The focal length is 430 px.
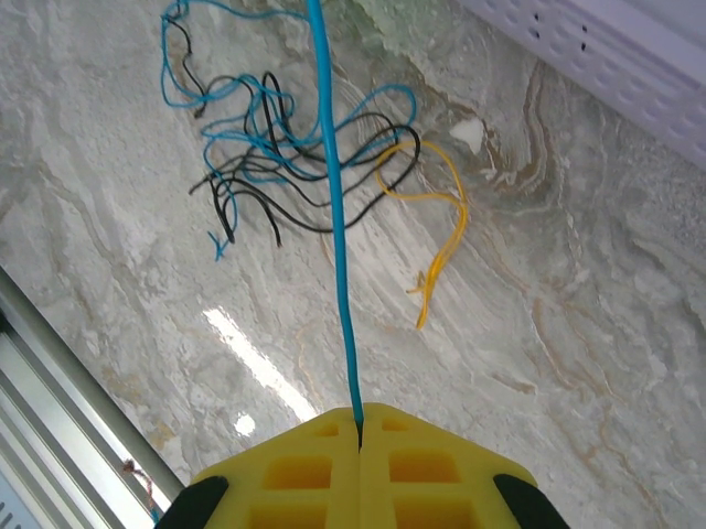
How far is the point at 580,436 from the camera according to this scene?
233 millimetres

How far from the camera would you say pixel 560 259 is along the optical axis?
0.242 m

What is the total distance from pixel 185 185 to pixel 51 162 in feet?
0.395

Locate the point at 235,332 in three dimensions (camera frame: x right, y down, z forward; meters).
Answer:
(-0.078, 0.044, 0.282)

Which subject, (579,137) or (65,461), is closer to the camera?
(579,137)

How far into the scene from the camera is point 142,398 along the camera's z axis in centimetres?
29.4

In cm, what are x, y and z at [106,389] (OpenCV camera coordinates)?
(-17.5, 8.8, 30.1)

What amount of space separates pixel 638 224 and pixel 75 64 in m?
0.404

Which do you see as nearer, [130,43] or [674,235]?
[674,235]

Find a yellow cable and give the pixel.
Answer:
(461, 218)

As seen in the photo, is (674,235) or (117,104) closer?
(674,235)

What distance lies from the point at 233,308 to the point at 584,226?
0.718ft

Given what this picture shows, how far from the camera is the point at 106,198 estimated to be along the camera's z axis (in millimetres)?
313

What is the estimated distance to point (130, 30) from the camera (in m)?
0.319

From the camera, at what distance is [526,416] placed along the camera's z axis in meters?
0.240

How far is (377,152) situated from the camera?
270 millimetres

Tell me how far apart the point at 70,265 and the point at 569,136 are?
34.9cm

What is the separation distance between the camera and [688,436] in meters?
0.221
